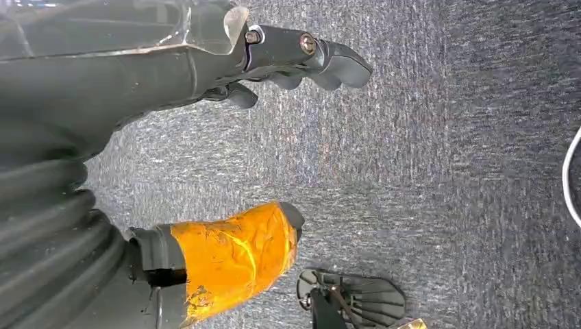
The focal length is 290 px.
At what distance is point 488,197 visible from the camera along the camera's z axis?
47.8 cm

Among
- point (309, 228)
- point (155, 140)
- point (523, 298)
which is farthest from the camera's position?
point (155, 140)

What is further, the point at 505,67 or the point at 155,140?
the point at 155,140

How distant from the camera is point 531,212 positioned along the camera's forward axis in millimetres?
451

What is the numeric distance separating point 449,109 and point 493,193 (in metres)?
0.16

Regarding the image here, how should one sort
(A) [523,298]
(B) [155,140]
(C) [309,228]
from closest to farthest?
(A) [523,298] < (C) [309,228] < (B) [155,140]

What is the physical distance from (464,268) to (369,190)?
0.20m

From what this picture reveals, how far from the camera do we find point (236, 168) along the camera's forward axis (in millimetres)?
714

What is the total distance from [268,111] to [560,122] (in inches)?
20.70

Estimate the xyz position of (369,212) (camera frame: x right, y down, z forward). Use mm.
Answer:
(142, 88, 563)

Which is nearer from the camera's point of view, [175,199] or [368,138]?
[368,138]

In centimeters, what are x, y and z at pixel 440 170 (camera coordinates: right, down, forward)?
(25.5, 0.7, 51.3)

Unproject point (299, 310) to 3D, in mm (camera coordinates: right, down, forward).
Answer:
(9, 307, 619)

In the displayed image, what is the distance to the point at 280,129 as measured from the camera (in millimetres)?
664

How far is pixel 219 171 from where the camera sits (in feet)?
2.42

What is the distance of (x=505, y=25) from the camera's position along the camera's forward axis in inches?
18.89

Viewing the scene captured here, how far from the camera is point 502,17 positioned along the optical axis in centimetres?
48.1

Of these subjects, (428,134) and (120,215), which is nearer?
(428,134)

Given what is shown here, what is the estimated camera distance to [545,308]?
435mm

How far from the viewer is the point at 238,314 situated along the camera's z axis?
26.78 inches

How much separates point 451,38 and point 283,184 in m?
0.43

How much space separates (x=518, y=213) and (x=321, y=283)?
0.36m

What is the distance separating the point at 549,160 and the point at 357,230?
1.069 ft
